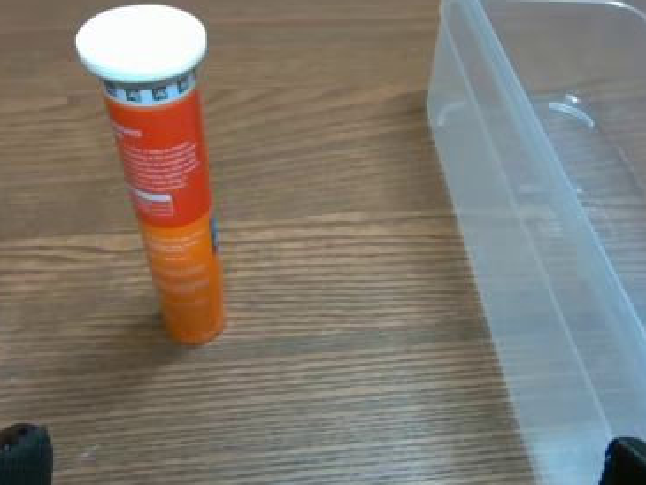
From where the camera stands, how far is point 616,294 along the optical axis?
15.7 cm

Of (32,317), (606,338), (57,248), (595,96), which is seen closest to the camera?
(606,338)

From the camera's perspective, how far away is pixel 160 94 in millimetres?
153

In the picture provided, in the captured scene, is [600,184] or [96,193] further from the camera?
[600,184]

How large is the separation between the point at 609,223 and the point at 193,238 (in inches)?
9.07

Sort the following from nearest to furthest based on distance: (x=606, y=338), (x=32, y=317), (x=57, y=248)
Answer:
(x=606, y=338), (x=32, y=317), (x=57, y=248)

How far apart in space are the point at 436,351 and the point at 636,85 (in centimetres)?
22.3

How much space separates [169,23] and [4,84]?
0.888 ft

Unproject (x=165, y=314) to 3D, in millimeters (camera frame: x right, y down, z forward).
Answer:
(-65, 30, 238)

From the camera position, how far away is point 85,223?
0.963 ft

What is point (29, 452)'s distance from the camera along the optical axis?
0.087m

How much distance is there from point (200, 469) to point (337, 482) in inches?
2.02

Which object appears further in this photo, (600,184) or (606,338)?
(600,184)

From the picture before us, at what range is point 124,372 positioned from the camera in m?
0.238

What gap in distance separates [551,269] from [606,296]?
0.039 meters

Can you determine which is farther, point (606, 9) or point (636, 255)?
point (606, 9)

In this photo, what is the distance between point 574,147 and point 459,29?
0.402ft

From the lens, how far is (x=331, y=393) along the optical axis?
23.7 centimetres

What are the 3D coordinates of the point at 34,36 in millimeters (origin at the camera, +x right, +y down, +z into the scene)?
(-206, -147, 412)

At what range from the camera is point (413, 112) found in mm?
371

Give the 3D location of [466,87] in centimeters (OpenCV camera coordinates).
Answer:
(7.0, -7.5, 28.1)

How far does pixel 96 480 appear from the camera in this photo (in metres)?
0.208

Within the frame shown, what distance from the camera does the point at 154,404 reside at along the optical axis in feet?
0.754
